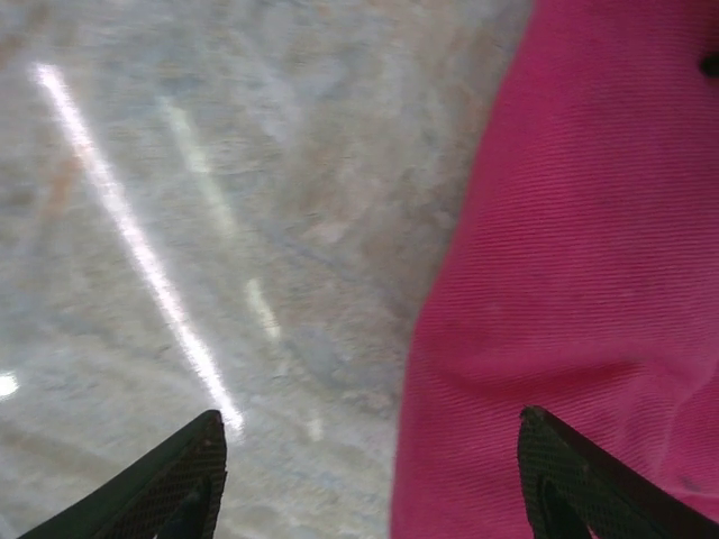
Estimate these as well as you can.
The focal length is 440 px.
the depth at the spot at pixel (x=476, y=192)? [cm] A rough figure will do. Depth: 13cm.
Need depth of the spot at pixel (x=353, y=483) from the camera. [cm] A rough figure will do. About 19cm.
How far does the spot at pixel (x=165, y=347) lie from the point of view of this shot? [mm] 169mm or so.
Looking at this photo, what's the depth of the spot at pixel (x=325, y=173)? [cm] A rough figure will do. Somewhere near 16cm.
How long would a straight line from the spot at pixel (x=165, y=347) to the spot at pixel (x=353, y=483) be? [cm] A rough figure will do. The distance is about 10cm.
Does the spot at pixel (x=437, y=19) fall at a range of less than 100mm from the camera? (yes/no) no
